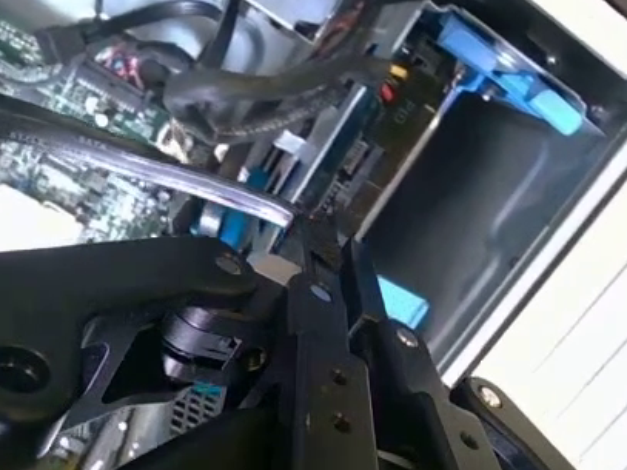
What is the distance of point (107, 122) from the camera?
295mm

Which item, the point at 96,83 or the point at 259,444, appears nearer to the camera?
the point at 259,444

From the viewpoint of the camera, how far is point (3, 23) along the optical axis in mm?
280

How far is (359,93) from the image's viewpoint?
0.593 feet

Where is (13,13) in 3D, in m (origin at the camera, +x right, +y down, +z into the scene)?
(-0.140, -0.103, 0.289)

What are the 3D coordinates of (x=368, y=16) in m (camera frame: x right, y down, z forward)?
(0.019, -0.076, 0.218)

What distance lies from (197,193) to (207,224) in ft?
0.206

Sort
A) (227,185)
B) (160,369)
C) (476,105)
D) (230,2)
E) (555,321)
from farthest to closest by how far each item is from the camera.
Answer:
(555,321) > (476,105) > (230,2) > (227,185) > (160,369)

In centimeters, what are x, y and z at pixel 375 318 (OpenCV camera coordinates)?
(1.3, 1.8, 12.8)

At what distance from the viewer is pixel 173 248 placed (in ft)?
0.348

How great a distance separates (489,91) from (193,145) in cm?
15.2

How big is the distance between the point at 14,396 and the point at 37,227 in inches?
10.35

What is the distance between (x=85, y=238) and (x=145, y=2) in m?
0.119

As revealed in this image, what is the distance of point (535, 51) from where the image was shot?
0.173 metres

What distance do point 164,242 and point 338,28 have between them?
0.475 feet

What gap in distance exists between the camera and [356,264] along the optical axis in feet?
0.472

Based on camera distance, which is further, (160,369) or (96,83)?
(96,83)

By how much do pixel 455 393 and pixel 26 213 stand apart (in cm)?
25.5

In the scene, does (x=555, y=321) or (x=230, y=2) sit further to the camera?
(x=555, y=321)

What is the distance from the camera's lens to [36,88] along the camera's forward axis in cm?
29.0

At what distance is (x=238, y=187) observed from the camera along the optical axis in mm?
149

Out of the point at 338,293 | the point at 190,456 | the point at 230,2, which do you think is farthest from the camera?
the point at 230,2

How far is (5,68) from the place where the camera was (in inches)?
11.25
